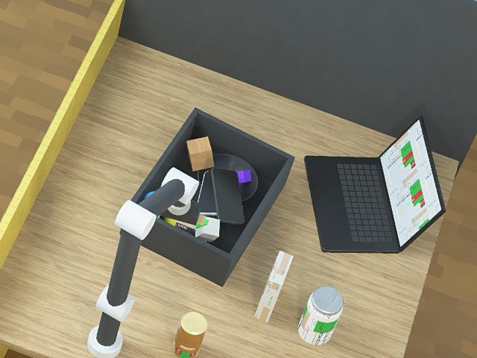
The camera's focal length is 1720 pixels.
**Camera-to-jar at (320, 315) range in meters? Leave out the unit.**
4.23

**What distance separates the phone at (227, 196) from the camera in meters? Leave out the unit.**
4.43

**How far do you reckon the can at (190, 335) is from the jar at (320, 315) in meters? Leave out the unit.**
0.33

**Estimate the distance from the camera to the can at (190, 335). In meters, please. Leave out the unit.**
4.14

**Say how much deeper the spot at (475, 305) sits than the spot at (199, 131). In meters, please. Leave out the unit.**
0.81

